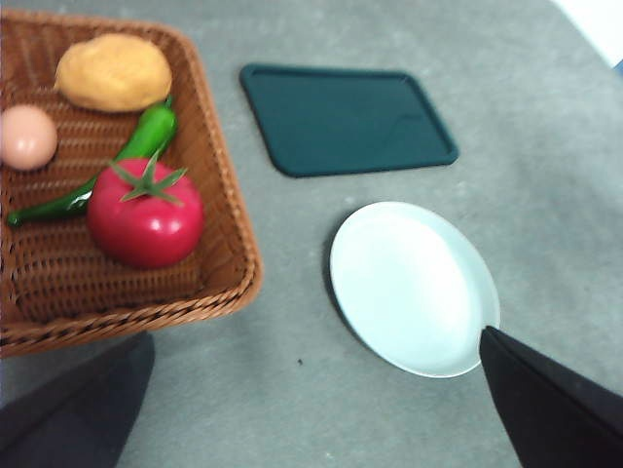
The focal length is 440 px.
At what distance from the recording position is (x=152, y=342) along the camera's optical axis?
0.399 feet

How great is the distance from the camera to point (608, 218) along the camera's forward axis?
0.654 metres

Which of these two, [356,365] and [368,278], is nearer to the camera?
[356,365]

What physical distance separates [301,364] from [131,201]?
0.616 ft

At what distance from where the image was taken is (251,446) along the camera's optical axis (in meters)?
0.328

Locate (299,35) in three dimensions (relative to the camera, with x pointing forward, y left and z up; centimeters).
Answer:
(60.5, 2.7, 27.1)

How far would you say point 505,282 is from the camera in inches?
20.11

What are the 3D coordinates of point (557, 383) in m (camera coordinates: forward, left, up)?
(0.089, -0.048, -0.030)

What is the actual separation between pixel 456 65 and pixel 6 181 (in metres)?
0.640

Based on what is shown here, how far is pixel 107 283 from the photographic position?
13.41 inches

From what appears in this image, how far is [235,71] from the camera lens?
1.718 feet

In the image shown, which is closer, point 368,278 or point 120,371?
point 120,371

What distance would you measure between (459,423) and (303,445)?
15.0 cm

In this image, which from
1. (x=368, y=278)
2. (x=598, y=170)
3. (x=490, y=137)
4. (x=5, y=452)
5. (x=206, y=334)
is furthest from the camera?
(x=598, y=170)

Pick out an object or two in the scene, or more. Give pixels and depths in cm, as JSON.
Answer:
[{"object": "small pale pink fruit", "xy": [26, 136], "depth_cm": 33.5}, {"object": "tomato", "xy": [146, 214], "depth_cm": 30.1}, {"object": "wicker basket", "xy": [228, 224], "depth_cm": 35.3}, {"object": "green pepper", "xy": [146, 136], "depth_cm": 37.8}, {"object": "orange-yellow fruit", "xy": [114, 72], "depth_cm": 37.1}]

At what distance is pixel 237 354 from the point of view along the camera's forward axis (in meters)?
0.357

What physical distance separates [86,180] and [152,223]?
11.8 cm

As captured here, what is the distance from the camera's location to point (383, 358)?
40.3 centimetres
